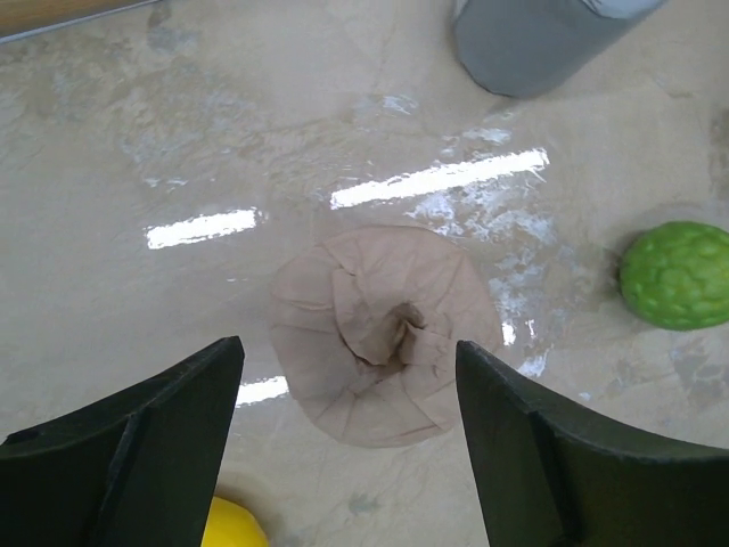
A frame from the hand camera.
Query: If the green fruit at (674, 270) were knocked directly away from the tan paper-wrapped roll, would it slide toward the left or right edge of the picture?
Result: Right
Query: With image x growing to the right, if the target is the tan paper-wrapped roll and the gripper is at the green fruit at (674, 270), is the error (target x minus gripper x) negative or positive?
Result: Negative
